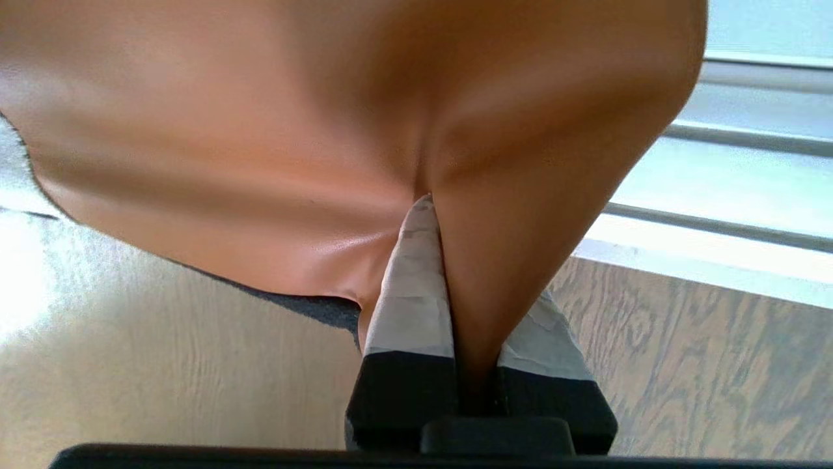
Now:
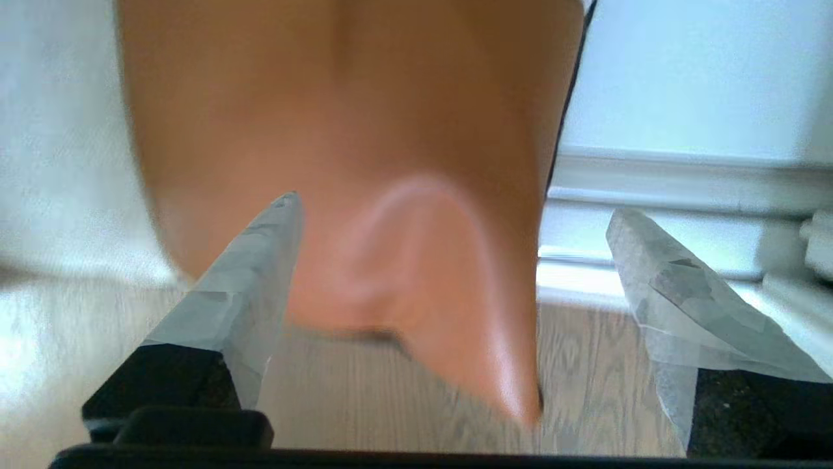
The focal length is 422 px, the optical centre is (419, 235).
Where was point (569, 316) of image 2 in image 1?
[643, 284]
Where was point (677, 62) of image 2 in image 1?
out of view
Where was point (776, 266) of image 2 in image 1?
out of view
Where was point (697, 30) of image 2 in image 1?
out of view
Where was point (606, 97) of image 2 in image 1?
out of view
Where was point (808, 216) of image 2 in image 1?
out of view
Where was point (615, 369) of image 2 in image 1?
[695, 351]
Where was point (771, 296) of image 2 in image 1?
out of view
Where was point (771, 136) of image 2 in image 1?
out of view
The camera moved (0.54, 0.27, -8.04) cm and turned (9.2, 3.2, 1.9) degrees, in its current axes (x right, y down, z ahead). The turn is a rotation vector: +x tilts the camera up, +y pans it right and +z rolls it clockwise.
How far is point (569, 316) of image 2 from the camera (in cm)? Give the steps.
Same point in image 1: (643, 284)
Lens distortion: small
Without the rotation = (643, 284) rotated by (-9.2, -3.2, -1.9) degrees = (622, 345)
Shift in x = 622 - 569 = 53 px
Pixels from centre = 622 - 419 = 203 px
Depth = (focal length · move right - pixels from centre · move ahead) / shift = (422 · 0.54 - 203 · (-8.04)) / 53 = (227.88 - (-1632.12)) / 53 = 1860 / 53 = 35.1 cm
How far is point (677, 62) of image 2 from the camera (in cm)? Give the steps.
Same point in image 1: out of view, so can't triangulate
Depth by eye ≈ 23.2 cm
